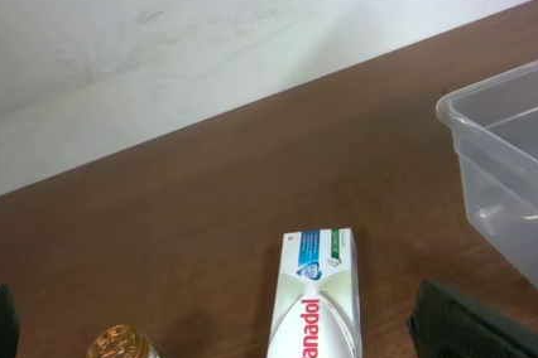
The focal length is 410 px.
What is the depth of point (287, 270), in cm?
28.9
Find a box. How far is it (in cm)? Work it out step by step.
Location: (313, 342)
Opposite edges: (274, 306), (358, 306)
Size in the image = 358 - 274 = 84 px
Actual size ≈ 5.2 cm
Distance = focal length * actual size / size in the image = 410 * 5.2 / 84 = 25.4 cm
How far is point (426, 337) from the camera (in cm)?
9.0
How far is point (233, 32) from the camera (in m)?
0.58
